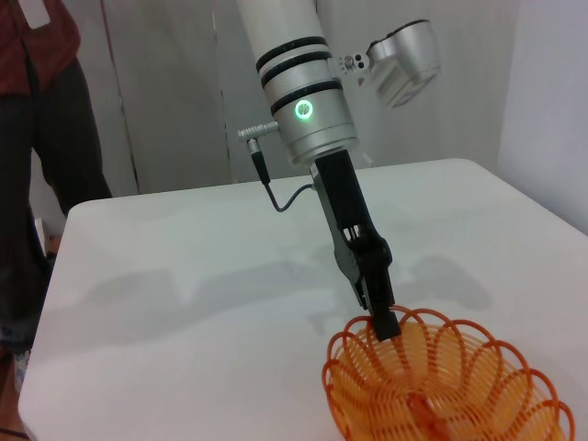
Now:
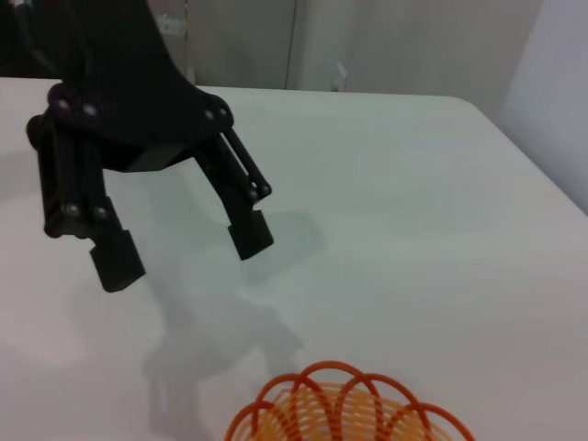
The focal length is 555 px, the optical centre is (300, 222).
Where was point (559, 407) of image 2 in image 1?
[570, 340]
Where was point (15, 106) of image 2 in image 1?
[136, 204]
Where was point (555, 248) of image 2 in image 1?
[559, 241]
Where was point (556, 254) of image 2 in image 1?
[560, 245]
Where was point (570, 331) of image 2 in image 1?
[574, 293]
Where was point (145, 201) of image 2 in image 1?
[241, 250]
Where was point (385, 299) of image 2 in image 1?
[427, 288]
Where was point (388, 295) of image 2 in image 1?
[429, 286]
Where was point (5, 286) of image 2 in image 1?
[163, 310]
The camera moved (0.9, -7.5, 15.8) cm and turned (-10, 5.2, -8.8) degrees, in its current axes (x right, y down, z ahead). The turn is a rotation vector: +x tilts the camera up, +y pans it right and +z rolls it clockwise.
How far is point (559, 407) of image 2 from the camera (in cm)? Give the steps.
In image 1: (570, 340)
Lens distortion: small
With the camera's turn undone = (570, 340) rotated by (10, -5.2, 8.8) degrees = (492, 273)
Shift in y = 273 - 407 = -134 px
Pixels from centre = 273 - 222 = 51 px
Depth = (focal length × move down - pixels from centre × move ahead) / shift = (555 × (-7.5) - 51 × 15.8) / (-134) = (-4162.5 - 805.8) / (-134) = -4968.3 / (-134) = 37.1 cm
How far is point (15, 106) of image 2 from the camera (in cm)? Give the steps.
In image 1: (136, 204)
Lens distortion: small
With the camera's turn undone = (136, 204) rotated by (10, -5.2, 8.8) degrees = (87, 73)
Shift in x = 87 - 15 = 72 px
Pixels from centre = 87 - 300 = -213 px
Depth = (focal length × move right - pixels from centre × move ahead) / shift = (555 × 0.9 - (-213) × 15.8) / 72 = (499.5 - (-3365.4)) / 72 = 3864.9 / 72 = 53.7 cm
